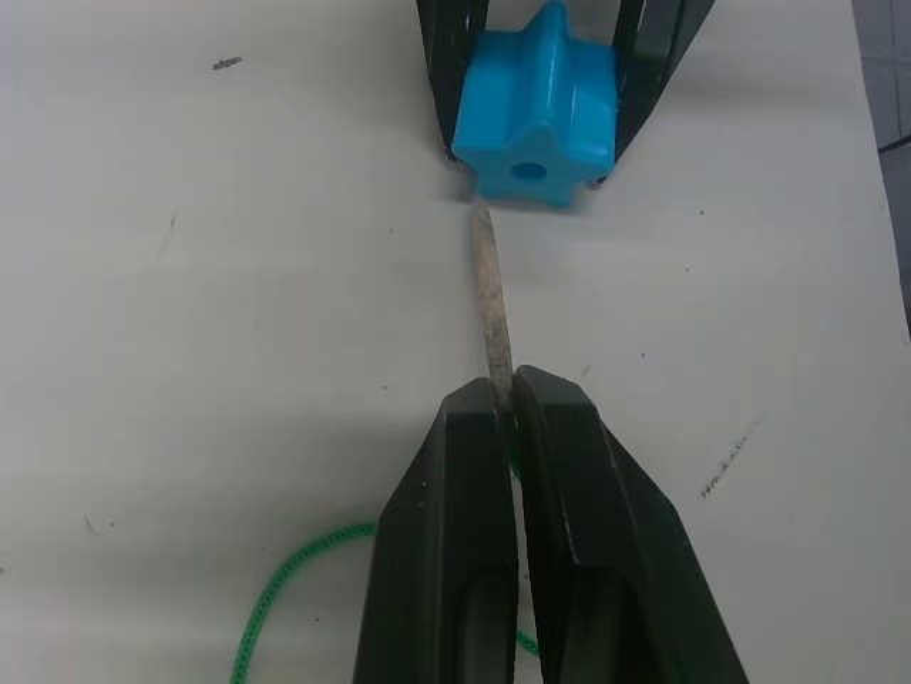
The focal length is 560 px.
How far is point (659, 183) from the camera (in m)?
0.138
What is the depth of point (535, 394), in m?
0.085
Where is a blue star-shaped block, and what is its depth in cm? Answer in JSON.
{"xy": [535, 127], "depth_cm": 10.6}
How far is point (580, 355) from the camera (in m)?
0.124
